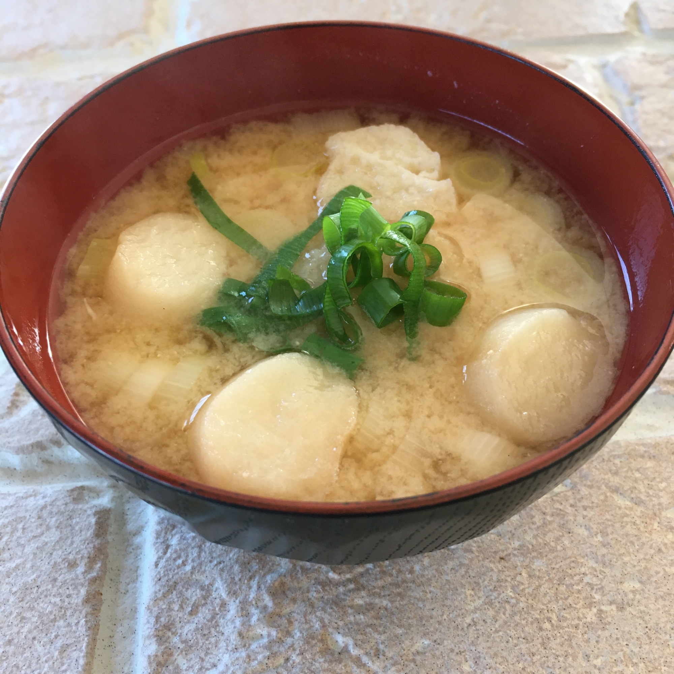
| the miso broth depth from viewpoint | 0.162 metres |
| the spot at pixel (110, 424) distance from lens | 0.159 metres |
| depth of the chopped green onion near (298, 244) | 0.178 metres |
